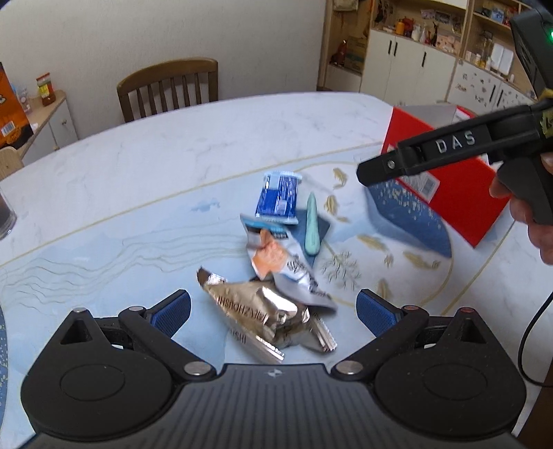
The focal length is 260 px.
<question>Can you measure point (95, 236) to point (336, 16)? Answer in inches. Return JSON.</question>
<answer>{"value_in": 129.3}</answer>
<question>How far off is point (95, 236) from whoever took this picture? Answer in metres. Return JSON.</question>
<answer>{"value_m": 0.262}</answer>
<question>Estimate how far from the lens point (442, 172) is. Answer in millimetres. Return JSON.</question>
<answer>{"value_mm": 288}</answer>
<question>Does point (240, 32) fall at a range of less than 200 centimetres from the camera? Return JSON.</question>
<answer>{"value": true}</answer>
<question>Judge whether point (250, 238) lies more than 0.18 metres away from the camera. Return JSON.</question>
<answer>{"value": true}</answer>
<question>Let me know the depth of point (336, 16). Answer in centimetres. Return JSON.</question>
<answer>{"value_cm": 218.2}</answer>
